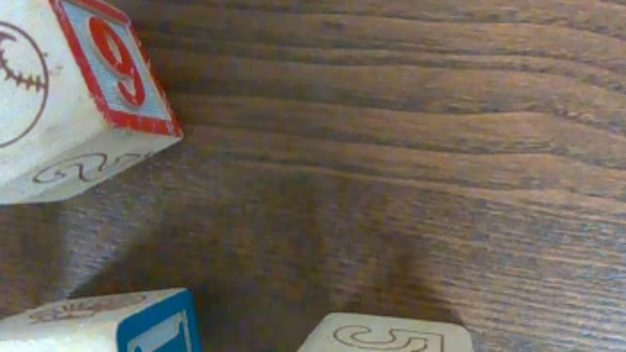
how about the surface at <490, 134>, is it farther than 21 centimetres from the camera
no
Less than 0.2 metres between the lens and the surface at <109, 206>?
yes
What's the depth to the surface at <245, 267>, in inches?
5.0 inches
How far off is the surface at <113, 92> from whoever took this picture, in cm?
10.7 centimetres
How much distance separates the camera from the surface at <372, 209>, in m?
0.121 metres
